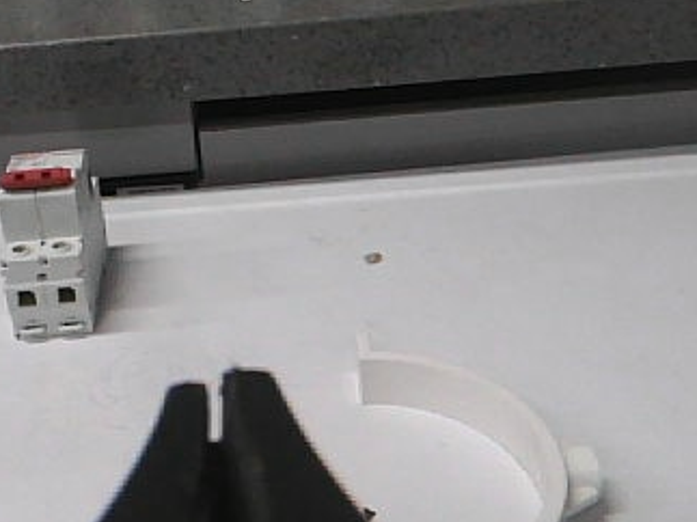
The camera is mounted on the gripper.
Say which is more distant from the camera: the surface at (417, 212) or the surface at (689, 428).
The surface at (417, 212), it's more distant.
how far away is the surface at (417, 212) from the surface at (178, 341)
Use centimetres.
They're about 15.6 centimetres apart.
From the camera, how far is the surface at (408, 175) in centimetres?
It's about 59.2 centimetres away.
Report the depth value at the surface at (178, 341). Use centimetres.
46.3 centimetres.
distance from the surface at (689, 428) to the surface at (24, 486) in centimetres?
It comes to 24.1 centimetres.
Depth of the surface at (579, 9) from the viewer in centimetres?
Estimated at 54.3 centimetres.
